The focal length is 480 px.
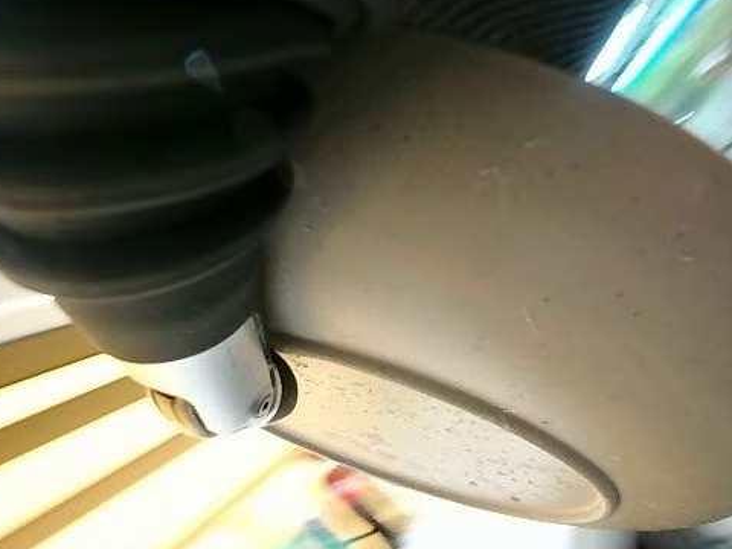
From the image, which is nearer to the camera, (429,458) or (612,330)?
(612,330)

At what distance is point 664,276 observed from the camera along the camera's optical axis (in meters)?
0.083

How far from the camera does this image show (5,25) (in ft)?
0.159

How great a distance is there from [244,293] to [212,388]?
31 millimetres

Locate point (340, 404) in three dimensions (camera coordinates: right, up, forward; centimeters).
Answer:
(-0.7, -3.9, 13.8)

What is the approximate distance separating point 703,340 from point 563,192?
0.040m

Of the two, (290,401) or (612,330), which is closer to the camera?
(612,330)

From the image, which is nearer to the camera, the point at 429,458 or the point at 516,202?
the point at 516,202

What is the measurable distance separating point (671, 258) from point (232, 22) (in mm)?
75

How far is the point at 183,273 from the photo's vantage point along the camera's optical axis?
0.082m

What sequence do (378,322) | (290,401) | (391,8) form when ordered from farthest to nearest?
(290,401) > (378,322) > (391,8)

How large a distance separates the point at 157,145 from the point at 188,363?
2.22 inches

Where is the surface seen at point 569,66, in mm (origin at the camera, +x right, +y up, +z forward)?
(34, 35, 86)

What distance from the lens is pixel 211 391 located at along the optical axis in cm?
11.5

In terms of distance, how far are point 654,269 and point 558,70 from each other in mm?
37

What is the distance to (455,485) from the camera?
17.8 centimetres

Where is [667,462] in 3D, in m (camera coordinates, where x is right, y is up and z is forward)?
(0.069, -0.043, 0.106)

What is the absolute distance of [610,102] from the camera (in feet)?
0.243

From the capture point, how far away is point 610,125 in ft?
0.247

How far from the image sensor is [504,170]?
0.263 ft

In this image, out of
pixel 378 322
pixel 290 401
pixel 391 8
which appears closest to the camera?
pixel 391 8

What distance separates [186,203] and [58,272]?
2.2cm

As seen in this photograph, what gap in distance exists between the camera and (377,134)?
0.080m
